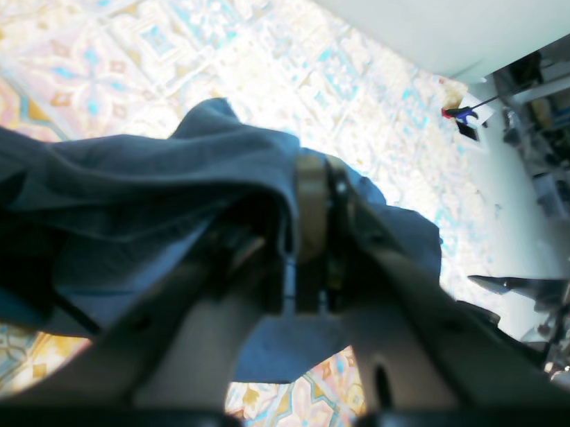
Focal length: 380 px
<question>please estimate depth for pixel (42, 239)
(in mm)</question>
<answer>Maybe 229 mm.</answer>
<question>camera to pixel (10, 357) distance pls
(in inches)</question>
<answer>I'd estimate 9.6 in.</answer>
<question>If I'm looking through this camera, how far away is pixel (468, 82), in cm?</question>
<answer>Its depth is about 90.9 cm.</answer>
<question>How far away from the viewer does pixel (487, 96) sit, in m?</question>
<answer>Approximately 1.061 m.</answer>
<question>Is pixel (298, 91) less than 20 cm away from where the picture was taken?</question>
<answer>no</answer>
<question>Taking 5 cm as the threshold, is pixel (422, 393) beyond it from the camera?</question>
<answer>yes</answer>
